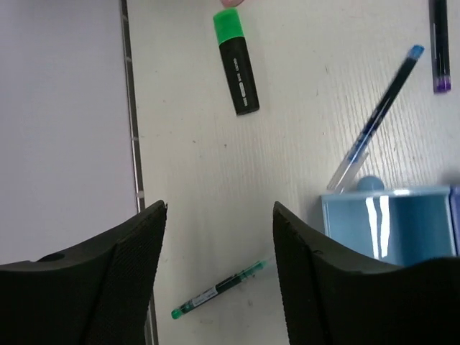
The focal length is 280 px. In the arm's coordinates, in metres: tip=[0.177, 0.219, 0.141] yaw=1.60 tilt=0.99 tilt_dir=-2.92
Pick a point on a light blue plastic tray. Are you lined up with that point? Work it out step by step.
Light blue plastic tray: pixel (388, 226)
Spot straight below the gripper: (261, 203)
Offset right in the image ≈ 0.110 m
Offset up in the image ≈ -0.019 m
Image right, in the arm's axes = (cos(yaw), sin(yaw)) = (cos(1.60), sin(1.60)) = (-0.029, 1.000)
Image up, in the arm's axes = (-sin(yaw), cos(yaw)) = (-1.000, -0.029)
Move = offset right × image right + offset up × image up = 0.110 × (-0.029, 1.000) + (-0.019) × (-1.000, -0.029) = (0.016, 0.111) m
New position = tip + move = (0.177, 0.219) + (0.016, 0.111) = (0.193, 0.330) m
Length of the move = √(0.016² + 0.111²) = 0.112 m
Lined up (within 0.02 m)? 0.112 ≥ 0.02, so no
